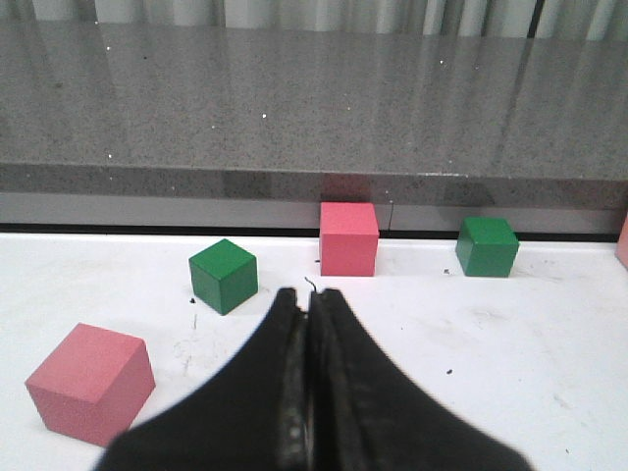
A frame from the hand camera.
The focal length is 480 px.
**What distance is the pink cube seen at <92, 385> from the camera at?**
34.3 cm

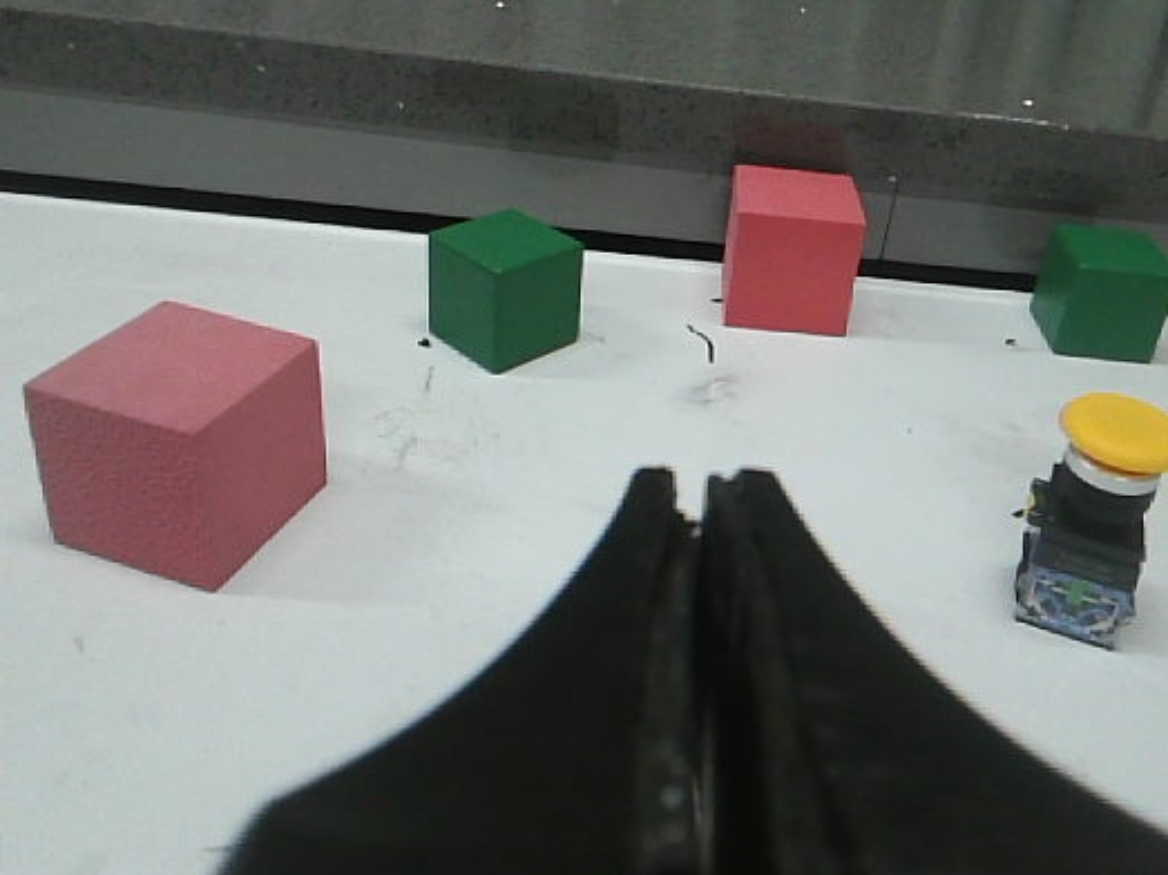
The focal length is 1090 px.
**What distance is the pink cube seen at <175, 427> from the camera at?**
31.4 cm

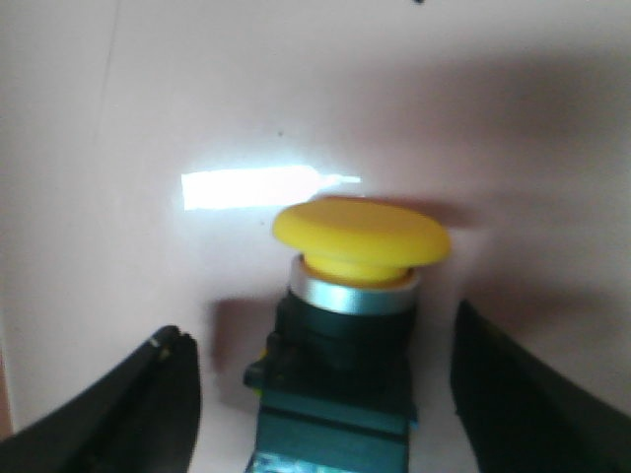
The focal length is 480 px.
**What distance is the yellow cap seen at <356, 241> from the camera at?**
9.4 cm

